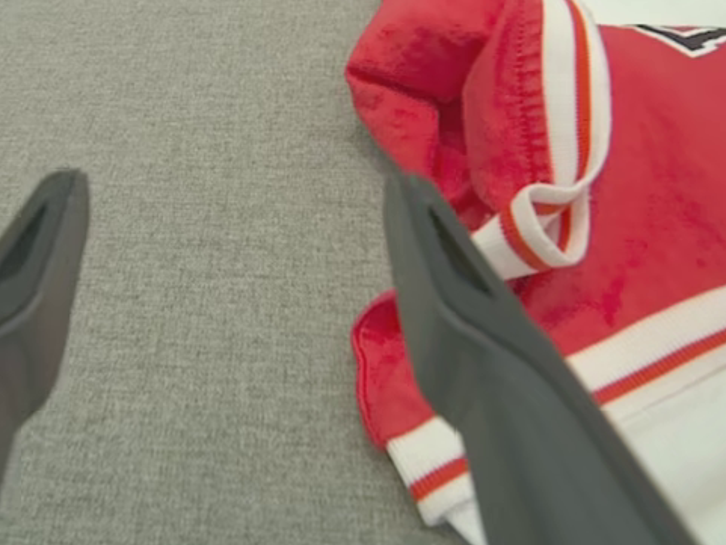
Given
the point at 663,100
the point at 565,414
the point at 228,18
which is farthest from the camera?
the point at 228,18

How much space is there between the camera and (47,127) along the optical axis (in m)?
0.247

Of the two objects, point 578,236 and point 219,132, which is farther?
point 219,132

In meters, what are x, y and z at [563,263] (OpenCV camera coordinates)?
(0.043, -0.003, 0.175)

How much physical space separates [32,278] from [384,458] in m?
0.116

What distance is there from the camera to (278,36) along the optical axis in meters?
0.287

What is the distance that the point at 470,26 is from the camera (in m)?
0.201

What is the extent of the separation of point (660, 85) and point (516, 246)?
7.1 centimetres

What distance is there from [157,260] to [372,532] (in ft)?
0.303

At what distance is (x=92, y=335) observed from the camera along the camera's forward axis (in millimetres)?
194

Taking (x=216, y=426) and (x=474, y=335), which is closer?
(x=474, y=335)

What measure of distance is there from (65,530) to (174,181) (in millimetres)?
109

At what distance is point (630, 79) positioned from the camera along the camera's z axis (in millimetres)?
205

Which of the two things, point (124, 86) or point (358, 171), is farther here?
point (124, 86)

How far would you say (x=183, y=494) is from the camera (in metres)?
0.173

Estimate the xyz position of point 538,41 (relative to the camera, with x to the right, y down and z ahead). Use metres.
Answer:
(0.044, -0.058, 0.192)

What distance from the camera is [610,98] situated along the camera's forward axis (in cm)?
19.8

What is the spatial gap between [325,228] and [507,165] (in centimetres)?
5.6

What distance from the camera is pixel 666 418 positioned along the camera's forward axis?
0.587ft

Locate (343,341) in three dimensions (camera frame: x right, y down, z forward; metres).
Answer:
(-0.006, 0.017, 0.197)

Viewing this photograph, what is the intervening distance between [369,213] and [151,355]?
76 millimetres

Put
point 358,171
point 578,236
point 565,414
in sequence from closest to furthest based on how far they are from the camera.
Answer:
point 565,414
point 578,236
point 358,171

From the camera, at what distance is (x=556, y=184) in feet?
0.596
